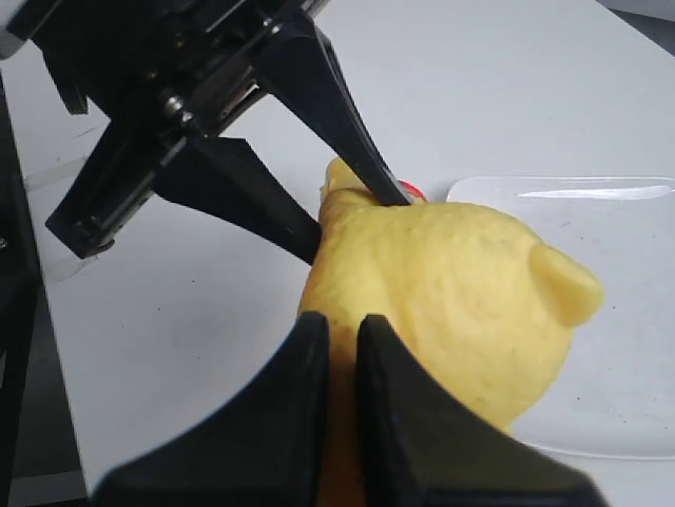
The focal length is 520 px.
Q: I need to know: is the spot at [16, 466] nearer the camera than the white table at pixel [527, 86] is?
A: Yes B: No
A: A
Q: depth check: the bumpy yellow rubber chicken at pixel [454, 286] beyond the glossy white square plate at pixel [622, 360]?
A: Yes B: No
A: B
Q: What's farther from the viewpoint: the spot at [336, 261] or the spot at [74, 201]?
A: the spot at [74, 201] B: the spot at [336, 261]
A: A
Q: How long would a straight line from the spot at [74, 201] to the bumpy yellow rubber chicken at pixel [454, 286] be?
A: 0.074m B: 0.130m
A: B
